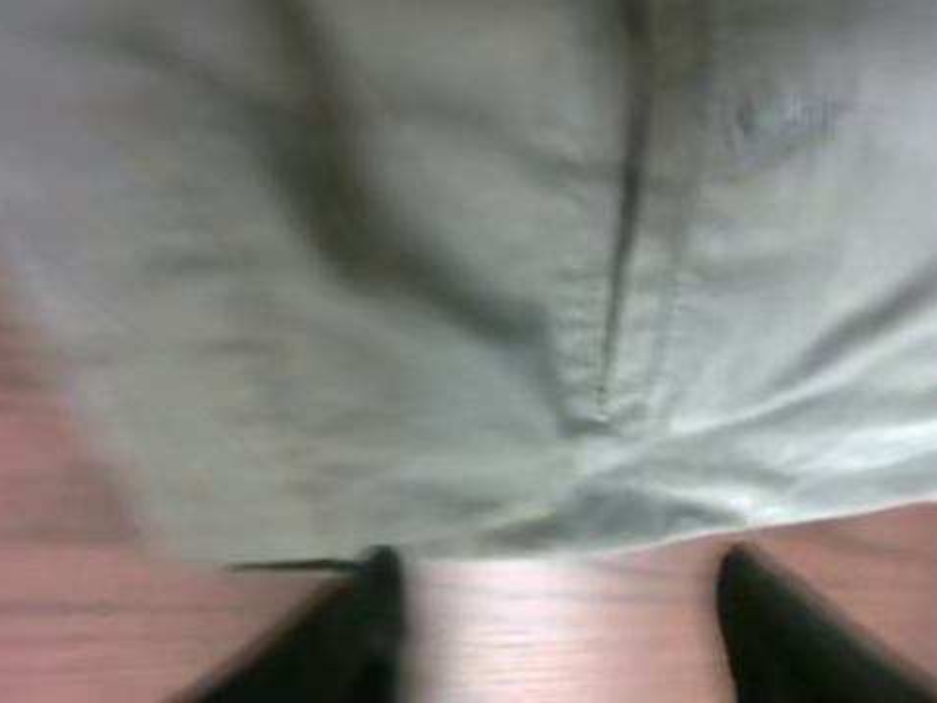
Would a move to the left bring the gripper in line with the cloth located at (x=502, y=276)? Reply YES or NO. YES
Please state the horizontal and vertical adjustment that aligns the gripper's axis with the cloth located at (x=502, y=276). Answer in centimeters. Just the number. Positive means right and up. (-1.2, 2.4)
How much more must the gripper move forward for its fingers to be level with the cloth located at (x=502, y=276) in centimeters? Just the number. 6.7
